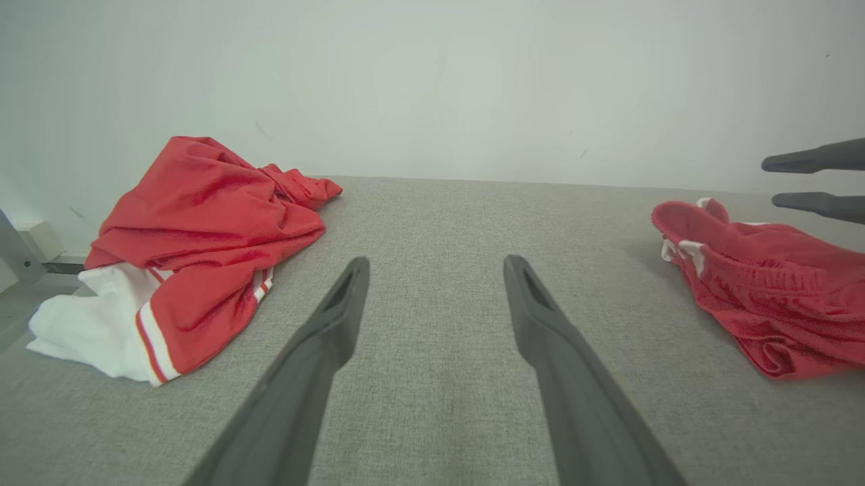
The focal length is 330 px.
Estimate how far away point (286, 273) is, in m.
0.262
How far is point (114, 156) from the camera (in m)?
0.577
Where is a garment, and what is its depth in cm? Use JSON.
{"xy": [214, 218], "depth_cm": 24.2}
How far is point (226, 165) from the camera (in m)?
0.266
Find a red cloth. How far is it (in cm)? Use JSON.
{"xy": [779, 282], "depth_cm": 18.6}
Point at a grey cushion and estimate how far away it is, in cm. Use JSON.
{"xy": [434, 417], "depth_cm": 17.6}
